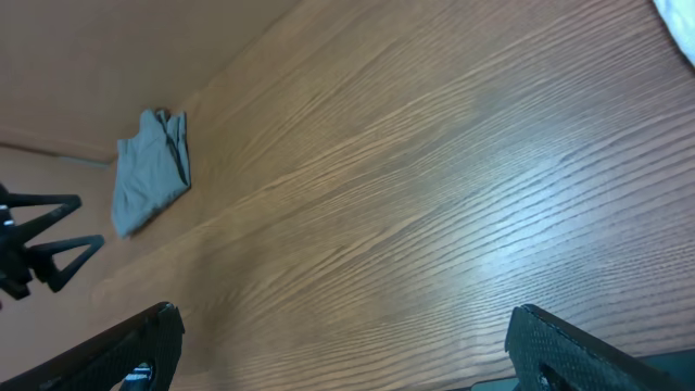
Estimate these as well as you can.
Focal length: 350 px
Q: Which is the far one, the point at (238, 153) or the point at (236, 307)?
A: The point at (238, 153)
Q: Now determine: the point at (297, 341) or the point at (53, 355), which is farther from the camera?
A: The point at (53, 355)
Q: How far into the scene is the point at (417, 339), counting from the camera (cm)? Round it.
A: Approximately 42 centimetres
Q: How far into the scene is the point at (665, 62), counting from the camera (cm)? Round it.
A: Approximately 35 centimetres
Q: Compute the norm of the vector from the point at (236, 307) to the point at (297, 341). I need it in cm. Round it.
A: Approximately 15 centimetres
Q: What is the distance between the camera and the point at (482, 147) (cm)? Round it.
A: Approximately 44 centimetres
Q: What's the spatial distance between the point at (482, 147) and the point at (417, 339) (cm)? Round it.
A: Approximately 25 centimetres
